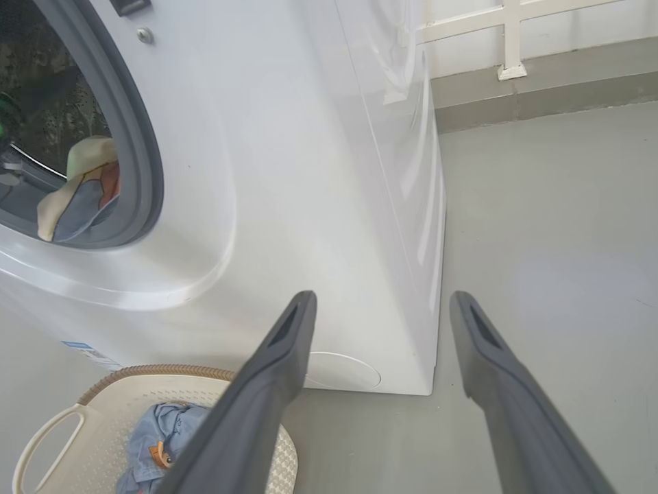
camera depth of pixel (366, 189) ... 20.1cm
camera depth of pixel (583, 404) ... 31.9cm
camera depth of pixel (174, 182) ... 25.9cm
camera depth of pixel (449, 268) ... 51.8cm
